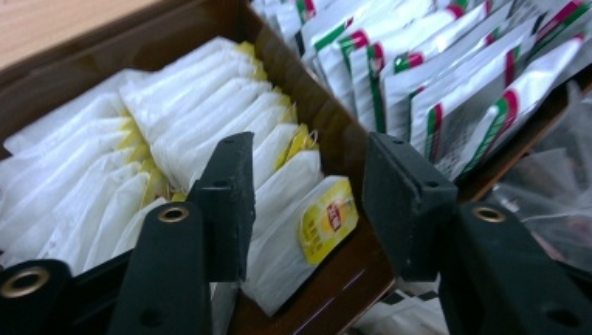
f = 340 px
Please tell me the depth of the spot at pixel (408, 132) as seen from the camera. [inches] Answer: About 5.4 inches.
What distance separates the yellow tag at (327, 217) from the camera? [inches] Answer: Around 5.4 inches.
